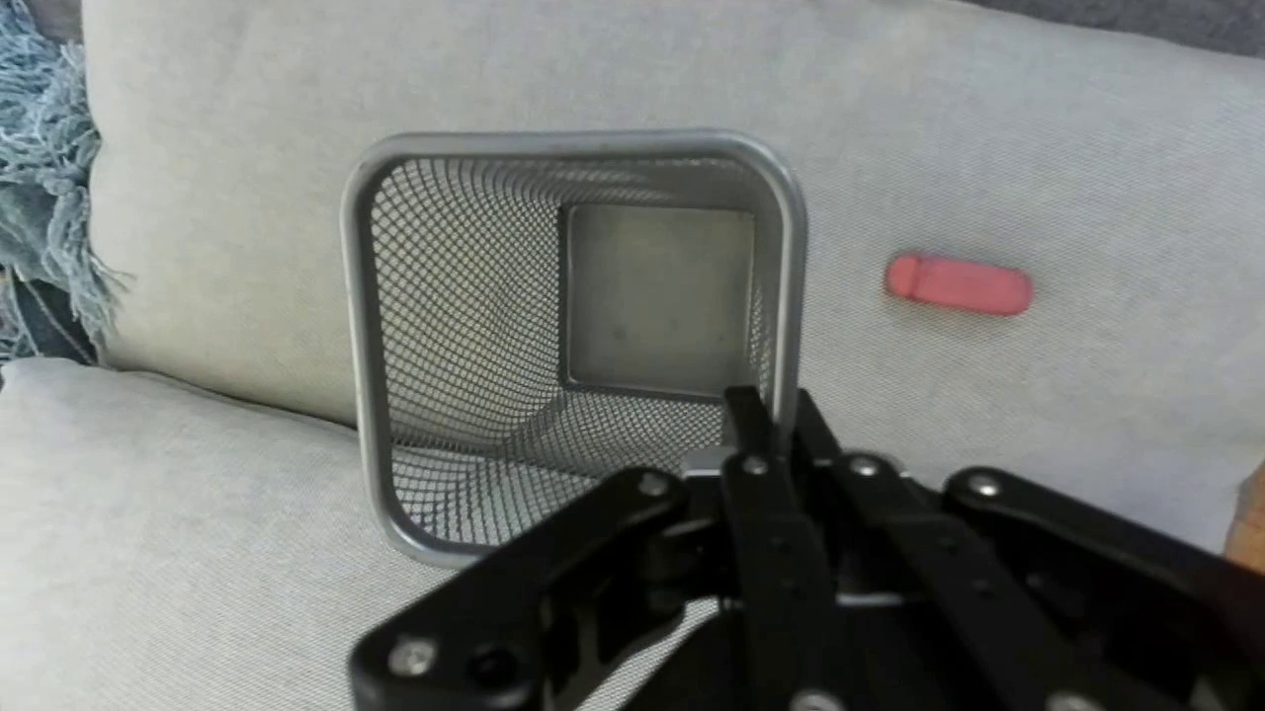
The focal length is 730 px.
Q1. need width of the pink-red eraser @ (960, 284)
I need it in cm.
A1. 2 centimeters

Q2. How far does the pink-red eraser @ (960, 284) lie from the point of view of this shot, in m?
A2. 0.32 meters

